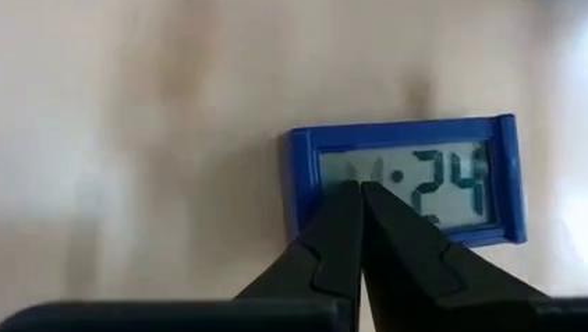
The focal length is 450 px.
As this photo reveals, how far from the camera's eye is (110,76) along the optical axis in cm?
10.1

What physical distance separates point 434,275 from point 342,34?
2.70 inches

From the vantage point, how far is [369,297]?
0.10 meters

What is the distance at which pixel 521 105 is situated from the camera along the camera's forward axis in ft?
0.40

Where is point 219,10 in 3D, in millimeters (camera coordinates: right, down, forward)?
(-17, -36, 105)

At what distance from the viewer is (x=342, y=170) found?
107 mm

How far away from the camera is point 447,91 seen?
0.387 ft

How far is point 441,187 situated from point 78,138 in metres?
0.08

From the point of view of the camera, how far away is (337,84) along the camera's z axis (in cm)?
11.2

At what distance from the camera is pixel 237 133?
10.7cm

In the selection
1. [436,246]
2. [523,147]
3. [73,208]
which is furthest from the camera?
[523,147]

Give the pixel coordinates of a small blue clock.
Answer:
(407, 182)

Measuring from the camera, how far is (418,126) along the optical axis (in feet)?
0.36

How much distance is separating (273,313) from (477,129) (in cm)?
9.3

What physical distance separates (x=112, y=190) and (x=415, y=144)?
7.0 centimetres

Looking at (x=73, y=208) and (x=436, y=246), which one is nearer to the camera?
(x=436, y=246)

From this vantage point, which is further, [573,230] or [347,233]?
[573,230]

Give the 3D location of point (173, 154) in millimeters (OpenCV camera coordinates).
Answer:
(-27, -3, 104)
